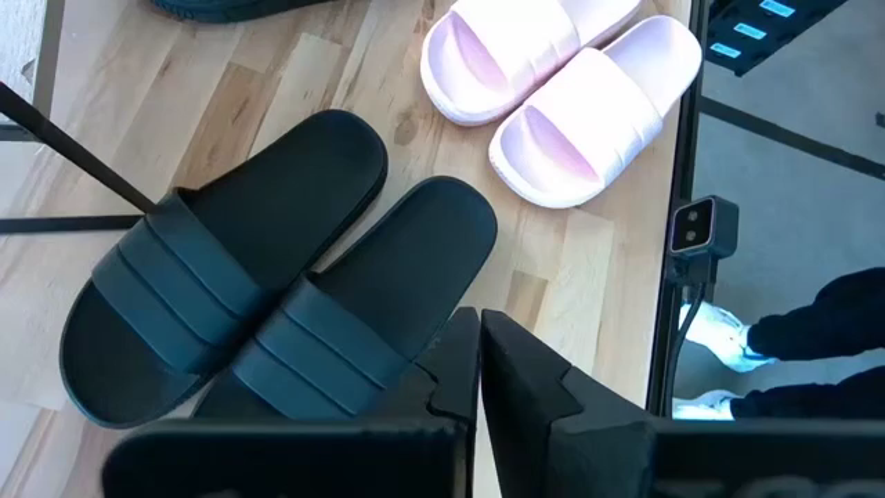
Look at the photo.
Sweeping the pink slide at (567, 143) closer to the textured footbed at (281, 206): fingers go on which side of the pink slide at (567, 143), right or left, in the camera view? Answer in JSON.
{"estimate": "right"}

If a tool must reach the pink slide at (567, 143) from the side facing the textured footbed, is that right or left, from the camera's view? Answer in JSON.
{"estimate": "left"}

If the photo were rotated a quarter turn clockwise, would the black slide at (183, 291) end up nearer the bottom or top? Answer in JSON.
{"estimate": "top"}

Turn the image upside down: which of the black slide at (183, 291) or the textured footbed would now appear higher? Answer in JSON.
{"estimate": "the black slide"}

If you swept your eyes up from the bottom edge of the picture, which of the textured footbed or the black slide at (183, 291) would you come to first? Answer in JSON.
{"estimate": "the black slide"}

